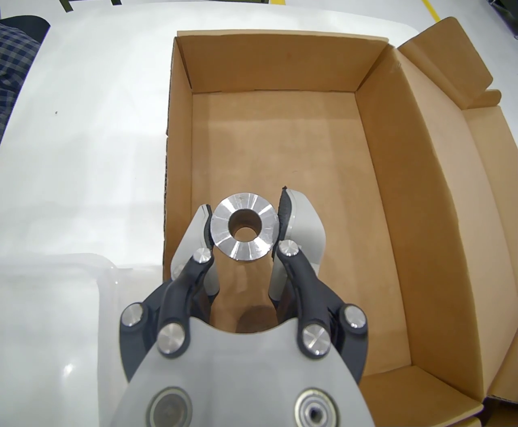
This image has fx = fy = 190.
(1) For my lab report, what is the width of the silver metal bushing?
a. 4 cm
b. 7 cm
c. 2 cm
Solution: a
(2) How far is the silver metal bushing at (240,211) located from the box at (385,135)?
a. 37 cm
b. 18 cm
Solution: b
